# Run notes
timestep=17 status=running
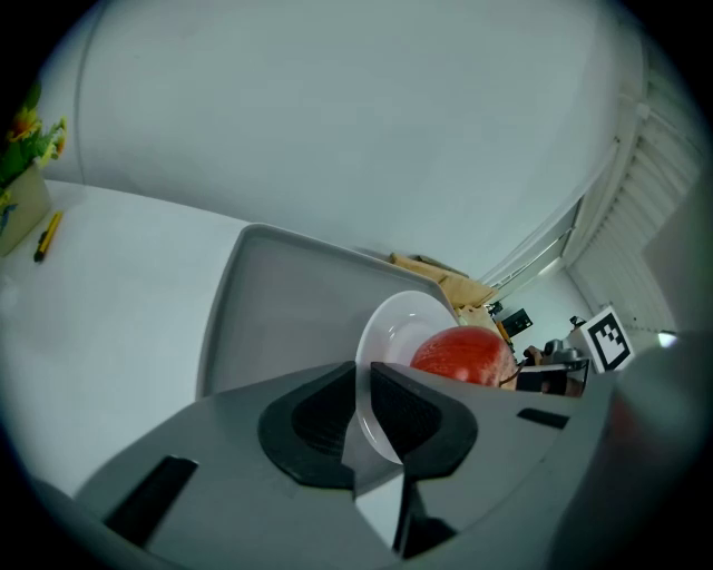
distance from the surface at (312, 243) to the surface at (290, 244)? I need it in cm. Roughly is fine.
approx. 3 centimetres
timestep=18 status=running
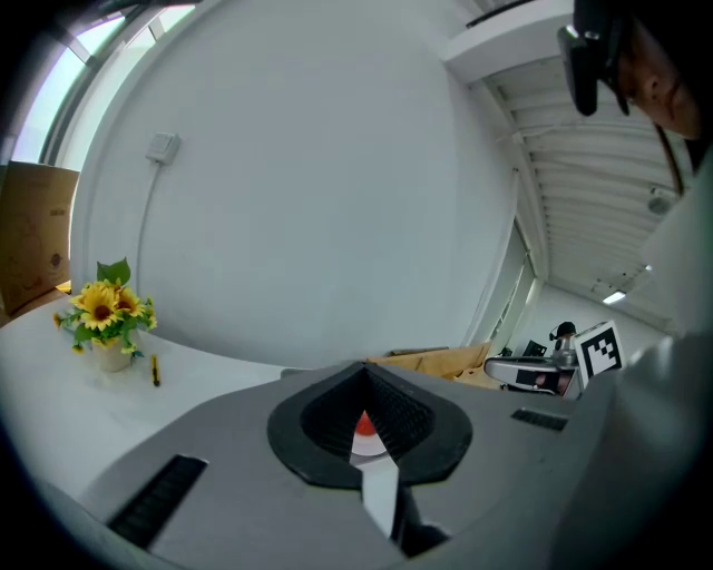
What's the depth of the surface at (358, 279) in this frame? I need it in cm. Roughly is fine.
approx. 62 centimetres
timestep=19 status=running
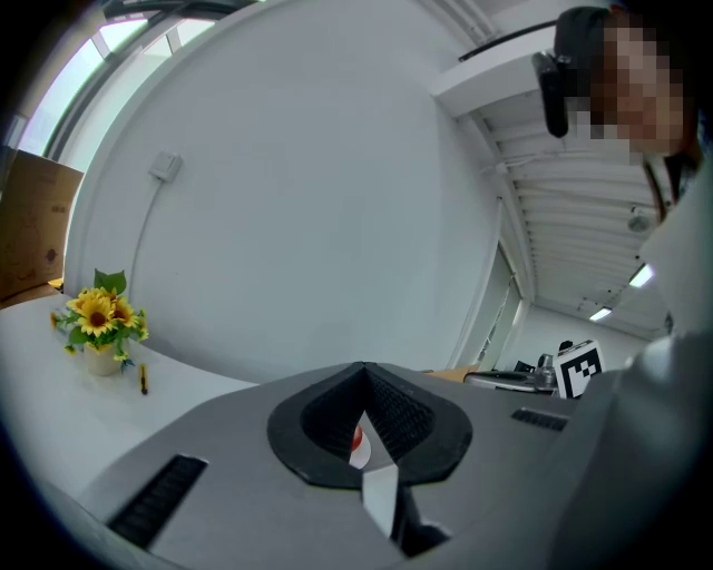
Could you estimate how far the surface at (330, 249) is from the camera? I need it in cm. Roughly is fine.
approx. 58 centimetres
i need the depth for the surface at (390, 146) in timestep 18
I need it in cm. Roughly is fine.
approx. 51 centimetres
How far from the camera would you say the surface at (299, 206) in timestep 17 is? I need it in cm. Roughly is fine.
approx. 35 centimetres
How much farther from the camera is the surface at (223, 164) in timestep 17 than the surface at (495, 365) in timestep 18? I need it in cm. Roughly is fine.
3 centimetres
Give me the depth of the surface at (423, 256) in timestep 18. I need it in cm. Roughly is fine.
approx. 74 centimetres
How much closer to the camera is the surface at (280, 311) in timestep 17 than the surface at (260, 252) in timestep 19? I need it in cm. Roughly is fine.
32 centimetres
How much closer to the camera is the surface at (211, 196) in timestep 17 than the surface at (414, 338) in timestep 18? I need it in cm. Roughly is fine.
64 centimetres
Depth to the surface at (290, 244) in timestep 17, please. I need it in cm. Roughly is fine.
approx. 20 centimetres
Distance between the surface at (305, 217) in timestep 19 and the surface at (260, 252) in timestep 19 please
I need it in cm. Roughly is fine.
approx. 18 centimetres
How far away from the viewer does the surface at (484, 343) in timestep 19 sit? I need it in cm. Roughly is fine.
approx. 221 centimetres
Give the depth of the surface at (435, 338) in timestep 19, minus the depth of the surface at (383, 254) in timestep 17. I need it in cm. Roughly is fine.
46 centimetres
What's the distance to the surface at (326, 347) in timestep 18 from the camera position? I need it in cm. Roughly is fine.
approx. 65 centimetres
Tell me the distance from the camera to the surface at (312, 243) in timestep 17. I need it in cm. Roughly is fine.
approx. 21 centimetres
